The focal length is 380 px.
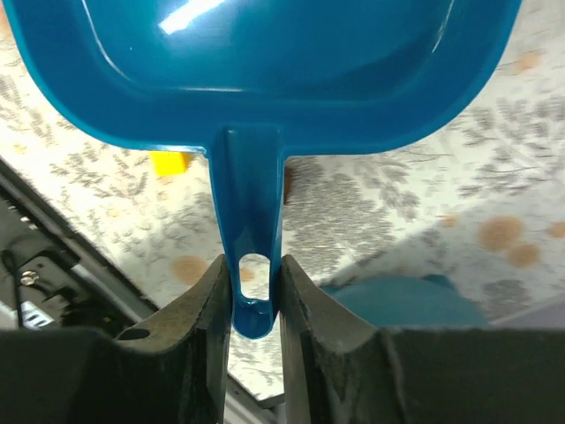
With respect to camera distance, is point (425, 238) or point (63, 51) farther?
point (425, 238)

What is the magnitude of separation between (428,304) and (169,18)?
1.058 feet

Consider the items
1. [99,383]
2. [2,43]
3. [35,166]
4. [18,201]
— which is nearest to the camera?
[99,383]

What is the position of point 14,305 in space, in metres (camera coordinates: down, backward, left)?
(0.105, -0.407, 0.302)

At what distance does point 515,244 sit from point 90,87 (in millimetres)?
398

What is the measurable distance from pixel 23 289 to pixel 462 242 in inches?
17.80

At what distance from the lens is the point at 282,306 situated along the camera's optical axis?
0.126m

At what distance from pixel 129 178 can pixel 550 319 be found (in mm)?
468

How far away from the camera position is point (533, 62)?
0.293 m

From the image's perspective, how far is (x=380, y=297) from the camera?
35.5 centimetres

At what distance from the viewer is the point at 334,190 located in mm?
347

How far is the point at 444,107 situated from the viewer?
0.095 m

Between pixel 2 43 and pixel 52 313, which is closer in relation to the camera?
pixel 2 43

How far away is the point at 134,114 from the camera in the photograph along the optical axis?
10.6 centimetres

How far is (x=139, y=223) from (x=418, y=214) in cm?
26.4

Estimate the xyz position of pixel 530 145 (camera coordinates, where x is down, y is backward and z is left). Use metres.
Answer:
(-0.055, -0.327, -0.204)

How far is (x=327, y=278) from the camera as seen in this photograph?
15.77 inches

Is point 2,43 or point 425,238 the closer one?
point 2,43

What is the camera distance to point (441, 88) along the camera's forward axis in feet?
0.327

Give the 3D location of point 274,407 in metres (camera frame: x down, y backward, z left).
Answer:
(0.282, -0.545, 0.013)

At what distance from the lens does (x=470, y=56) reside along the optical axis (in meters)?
0.093

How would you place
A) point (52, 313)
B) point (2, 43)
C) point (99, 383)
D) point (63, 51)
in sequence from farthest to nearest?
point (52, 313) → point (2, 43) → point (63, 51) → point (99, 383)

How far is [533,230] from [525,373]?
1.319ft
